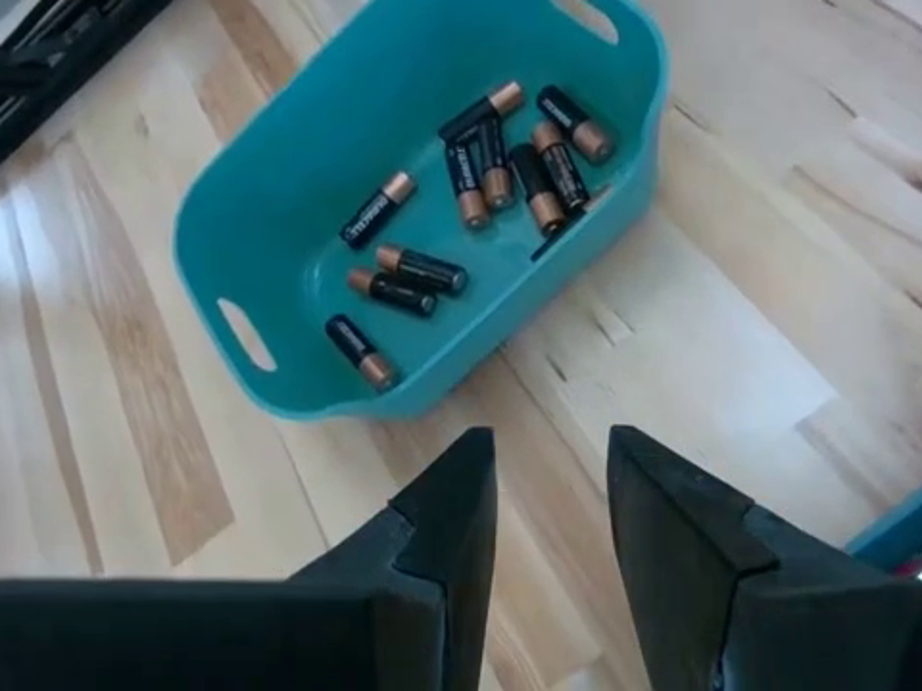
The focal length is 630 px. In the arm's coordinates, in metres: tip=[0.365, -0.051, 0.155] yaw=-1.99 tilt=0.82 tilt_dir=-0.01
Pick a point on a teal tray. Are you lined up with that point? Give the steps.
Teal tray: at (423, 54)
Spot straight below the gripper: (675, 537)
Error right in the image ≈ -0.088 m
Error up in the image ≈ 0.224 m
Image right, in the arm's axes = (cos(yaw), sin(yaw)) = (cos(-1.99), sin(-1.99)) = (-0.407, -0.913)
Image up, in the arm's axes = (-sin(yaw), cos(yaw)) = (0.913, -0.407)
Move = error right * image right + error up * image up = -0.088 * (-0.407, -0.913) + 0.224 * (0.913, -0.407) = (0.240, -0.011) m
New position = tip + move = (0.365, -0.051) + (0.240, -0.011) = (0.605, -0.062) m
Distance to move = sqrt(0.240^2 + (-0.011)^2) = 0.240 m
Lined up (within 0.02 m)? 0.240 >= 0.02, so no
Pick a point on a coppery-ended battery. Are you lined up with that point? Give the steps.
Coppery-ended battery: at (371, 217)
Spot straight below the gripper: (675, 537)
Error right in the image ≈ -0.135 m
Error up in the image ≈ 0.164 m
Image right, in the arm's axes = (cos(yaw), sin(yaw)) = (cos(-1.99), sin(-1.99)) = (-0.407, -0.913)
Image up, in the arm's axes = (-sin(yaw), cos(yaw)) = (0.913, -0.407)
Move = error right * image right + error up * image up = -0.135 * (-0.407, -0.913) + 0.164 * (0.913, -0.407) = (0.205, 0.057) m
New position = tip + move = (0.365, -0.051) + (0.205, 0.057) = (0.570, 0.006) m
Distance to move = sqrt(0.205^2 + 0.057^2) = 0.213 m
Lined up (within 0.02 m)? 0.213 >= 0.02, so no
